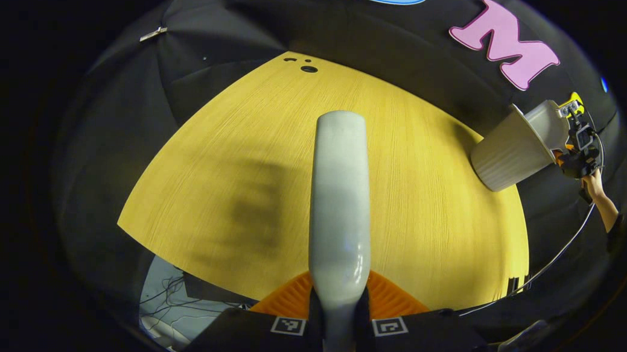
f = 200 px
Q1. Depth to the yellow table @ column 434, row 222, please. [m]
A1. 0.317 m

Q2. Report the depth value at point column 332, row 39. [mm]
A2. 508 mm

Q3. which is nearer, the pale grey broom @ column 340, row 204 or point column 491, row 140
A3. the pale grey broom @ column 340, row 204

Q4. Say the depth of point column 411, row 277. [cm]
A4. 24.8 cm

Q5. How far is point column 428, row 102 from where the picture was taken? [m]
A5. 0.597 m

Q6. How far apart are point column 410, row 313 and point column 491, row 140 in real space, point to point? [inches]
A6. 24.8 in

